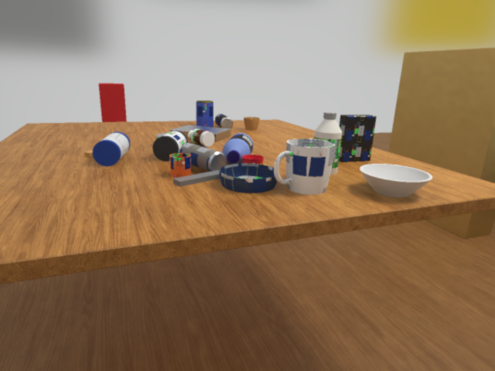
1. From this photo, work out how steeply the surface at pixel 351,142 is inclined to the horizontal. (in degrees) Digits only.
90
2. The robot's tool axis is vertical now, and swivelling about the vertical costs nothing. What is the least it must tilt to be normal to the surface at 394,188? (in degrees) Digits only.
51
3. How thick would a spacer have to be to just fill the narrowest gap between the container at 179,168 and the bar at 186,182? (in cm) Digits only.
2.2
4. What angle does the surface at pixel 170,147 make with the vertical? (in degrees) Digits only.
0
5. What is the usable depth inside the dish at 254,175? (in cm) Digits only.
2.8
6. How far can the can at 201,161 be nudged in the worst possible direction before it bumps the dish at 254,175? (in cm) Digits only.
3.8
